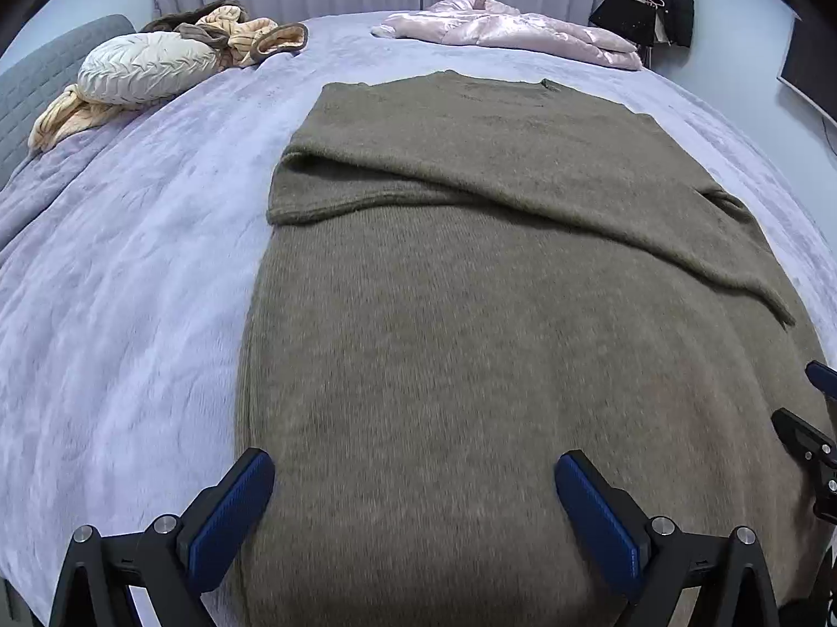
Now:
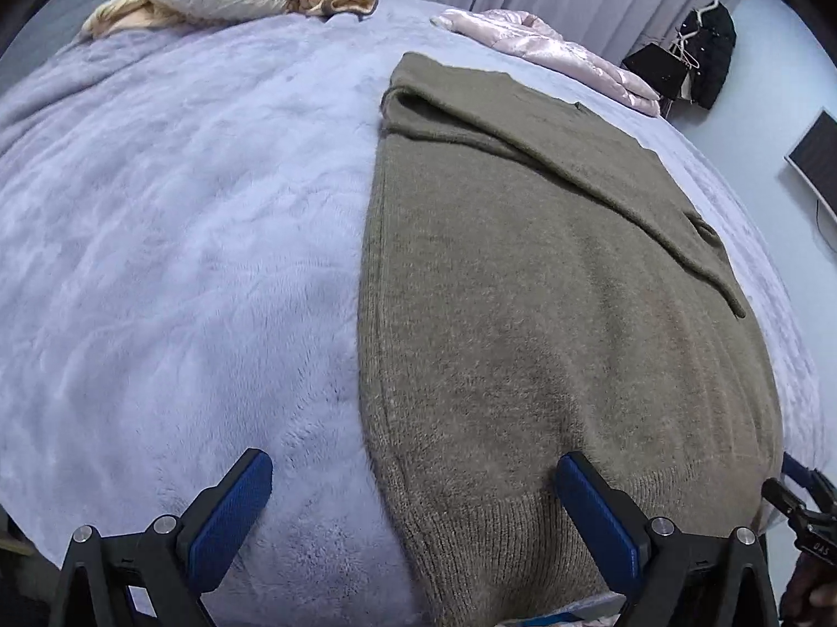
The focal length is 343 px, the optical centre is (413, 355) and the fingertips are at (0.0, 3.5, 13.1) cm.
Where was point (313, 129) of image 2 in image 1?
[193, 255]
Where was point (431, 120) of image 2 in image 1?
[333, 182]
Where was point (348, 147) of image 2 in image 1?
[226, 274]
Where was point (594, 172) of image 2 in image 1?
[571, 182]
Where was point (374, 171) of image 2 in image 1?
[249, 310]
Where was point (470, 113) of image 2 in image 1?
[383, 158]
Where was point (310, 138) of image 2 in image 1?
[187, 271]
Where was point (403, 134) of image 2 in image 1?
[291, 224]
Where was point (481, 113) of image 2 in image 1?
[403, 147]
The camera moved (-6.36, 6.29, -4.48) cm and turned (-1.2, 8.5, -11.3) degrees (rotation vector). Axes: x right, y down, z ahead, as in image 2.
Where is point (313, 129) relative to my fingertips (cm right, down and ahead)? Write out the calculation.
Same point in image 1: (193, 255)
Lens distortion: too large to triangulate
Depth ≈ 17.9 cm
Right of the camera ≈ -6.4 cm
Down from the camera ≈ -14.6 cm
From the fingertips = (right, down, depth) - fingertips = (-6.4, -14.6, 17.9) - (0.0, 3.5, 13.1) = (-6.4, -18.1, 4.8) cm
Between the fingers? no
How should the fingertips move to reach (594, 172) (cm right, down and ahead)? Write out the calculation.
Same point in image 1: (571, 182)
Lens distortion: too large to triangulate
Depth ≈ 22.2 cm
Right of the camera ≈ 14.8 cm
Down from the camera ≈ -15.0 cm
From the fingertips = (right, down, depth) - fingertips = (14.8, -15.0, 22.2) - (0.0, 3.5, 13.1) = (14.8, -18.5, 9.1) cm
Between the fingers? no
